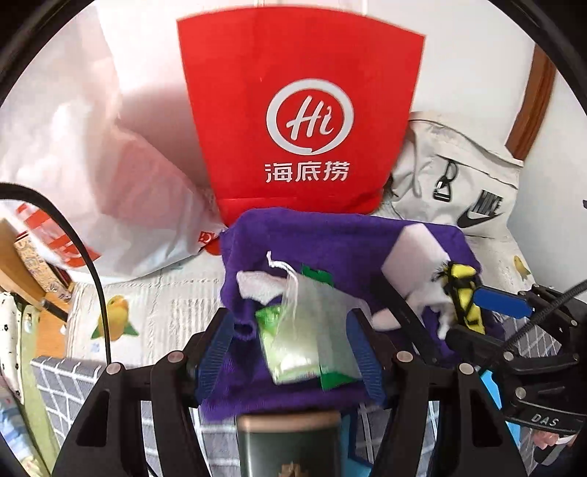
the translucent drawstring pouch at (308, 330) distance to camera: 20.0 centimeters
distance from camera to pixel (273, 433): 12.5 centimeters
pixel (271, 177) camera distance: 24.4 centimeters
